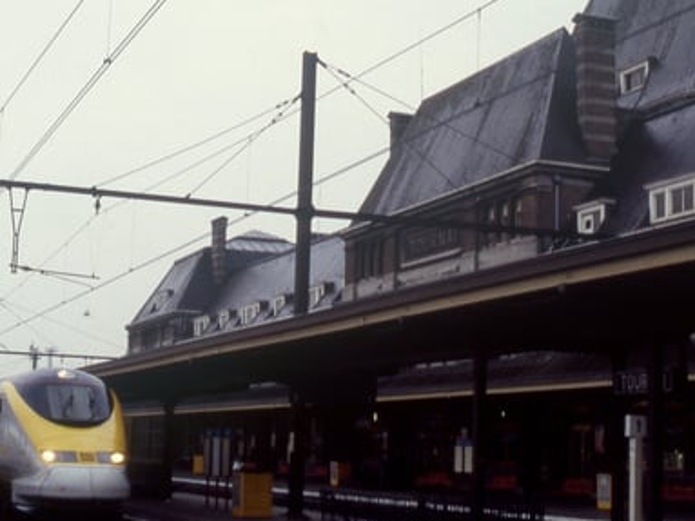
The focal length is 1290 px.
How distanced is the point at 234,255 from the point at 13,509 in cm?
5105

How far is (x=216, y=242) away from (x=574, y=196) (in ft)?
114

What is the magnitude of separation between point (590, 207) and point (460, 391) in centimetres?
903

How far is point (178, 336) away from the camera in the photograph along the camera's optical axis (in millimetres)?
70638

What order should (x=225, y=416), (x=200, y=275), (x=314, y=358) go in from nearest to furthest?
(x=314, y=358), (x=225, y=416), (x=200, y=275)

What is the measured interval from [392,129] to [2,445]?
31714mm

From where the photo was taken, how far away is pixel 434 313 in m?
14.8

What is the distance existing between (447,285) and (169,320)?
59.5m

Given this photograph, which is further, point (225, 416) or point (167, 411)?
point (225, 416)

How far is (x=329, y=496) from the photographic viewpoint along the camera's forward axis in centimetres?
2020

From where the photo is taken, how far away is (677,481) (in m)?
29.0

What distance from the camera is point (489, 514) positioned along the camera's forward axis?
17.2m

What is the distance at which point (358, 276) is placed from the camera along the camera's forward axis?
1931 inches

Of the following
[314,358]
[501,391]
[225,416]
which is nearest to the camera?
[314,358]

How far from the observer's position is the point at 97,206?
17427 mm

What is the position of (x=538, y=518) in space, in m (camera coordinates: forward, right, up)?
(17.15, 2.53, -3.42)

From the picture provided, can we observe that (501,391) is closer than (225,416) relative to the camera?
Yes

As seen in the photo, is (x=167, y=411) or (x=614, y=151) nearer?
(x=167, y=411)

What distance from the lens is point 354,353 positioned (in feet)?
67.1

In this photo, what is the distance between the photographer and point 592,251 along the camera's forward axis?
455 inches

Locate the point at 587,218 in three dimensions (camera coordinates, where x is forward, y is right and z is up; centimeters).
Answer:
(3781, 697, 121)

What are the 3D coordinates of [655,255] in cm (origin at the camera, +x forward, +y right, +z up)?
(1083, 257, 4)

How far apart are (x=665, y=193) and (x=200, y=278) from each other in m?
40.7
